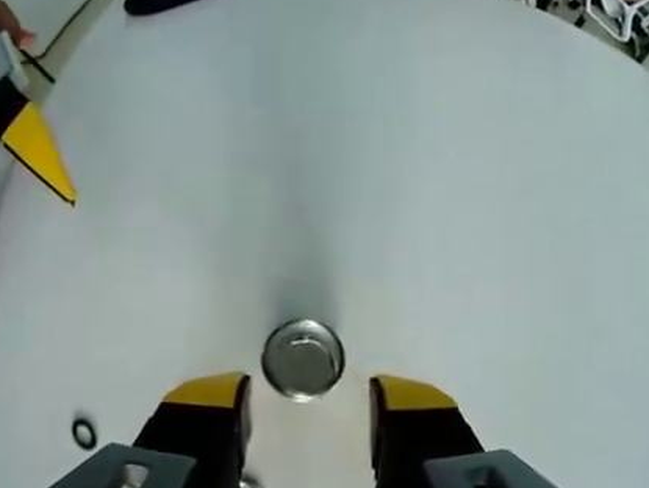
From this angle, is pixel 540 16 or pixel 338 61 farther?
pixel 540 16

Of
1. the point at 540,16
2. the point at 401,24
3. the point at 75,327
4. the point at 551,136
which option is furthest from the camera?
the point at 540,16

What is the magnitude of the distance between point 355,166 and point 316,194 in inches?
1.13

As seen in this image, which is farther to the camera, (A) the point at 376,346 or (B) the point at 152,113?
(B) the point at 152,113

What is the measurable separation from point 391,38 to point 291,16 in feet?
0.28

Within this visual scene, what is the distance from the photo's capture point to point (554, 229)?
18.0 cm

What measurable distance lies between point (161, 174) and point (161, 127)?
0.04 metres

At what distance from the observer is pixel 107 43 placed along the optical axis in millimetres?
218

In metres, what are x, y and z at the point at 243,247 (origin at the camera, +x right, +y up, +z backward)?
(-0.041, -0.002, -0.166)

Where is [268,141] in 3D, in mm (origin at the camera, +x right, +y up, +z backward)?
(-32, 60, -186)

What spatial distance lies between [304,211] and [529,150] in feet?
0.55

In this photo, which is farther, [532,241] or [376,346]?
[532,241]

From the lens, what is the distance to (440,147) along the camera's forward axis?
0.629 feet

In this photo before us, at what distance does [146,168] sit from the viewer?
177 millimetres

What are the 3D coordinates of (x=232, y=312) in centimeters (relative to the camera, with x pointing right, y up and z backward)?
(-4.5, -3.4, -15.6)

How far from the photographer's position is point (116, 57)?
0.691ft

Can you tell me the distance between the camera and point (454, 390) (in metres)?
0.15

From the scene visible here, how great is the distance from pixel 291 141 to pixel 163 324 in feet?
0.41

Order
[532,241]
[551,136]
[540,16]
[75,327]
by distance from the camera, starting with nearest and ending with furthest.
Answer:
[75,327]
[532,241]
[551,136]
[540,16]

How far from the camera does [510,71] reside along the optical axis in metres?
0.22

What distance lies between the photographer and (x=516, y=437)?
14.0cm

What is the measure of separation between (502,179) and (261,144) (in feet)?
0.50

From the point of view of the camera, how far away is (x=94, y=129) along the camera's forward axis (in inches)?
7.33
